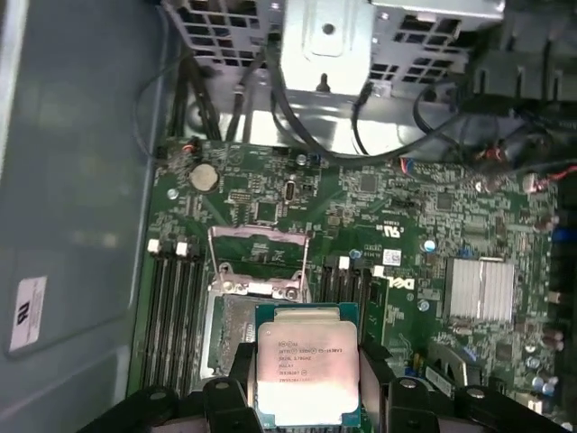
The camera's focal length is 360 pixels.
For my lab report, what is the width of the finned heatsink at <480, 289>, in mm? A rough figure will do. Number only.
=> 47
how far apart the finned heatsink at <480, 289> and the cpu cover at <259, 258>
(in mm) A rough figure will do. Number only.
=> 160
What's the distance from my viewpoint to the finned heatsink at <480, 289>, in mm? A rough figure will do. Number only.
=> 253
